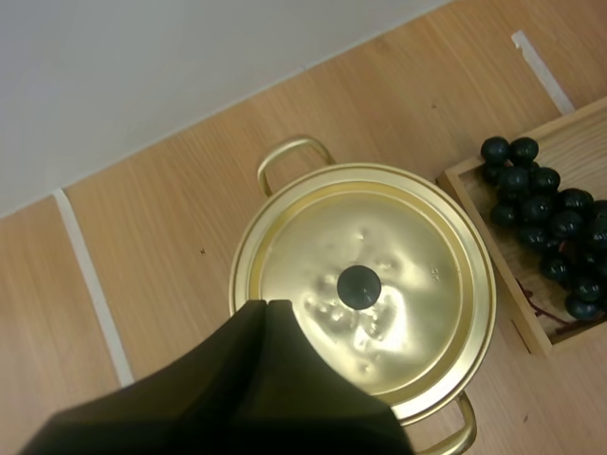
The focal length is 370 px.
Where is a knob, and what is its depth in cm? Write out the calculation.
Pixel: (358, 285)
Edge pixels: (359, 265), (359, 310)
Size in pixels = 310 − 265 = 45 px
True size ≈ 2.6 cm
Depth = focal length × true size / size in pixels = 370 × 2.6 / 45 = 21.4 cm
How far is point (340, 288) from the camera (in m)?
0.220
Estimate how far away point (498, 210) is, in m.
0.279
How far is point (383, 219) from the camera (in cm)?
24.9
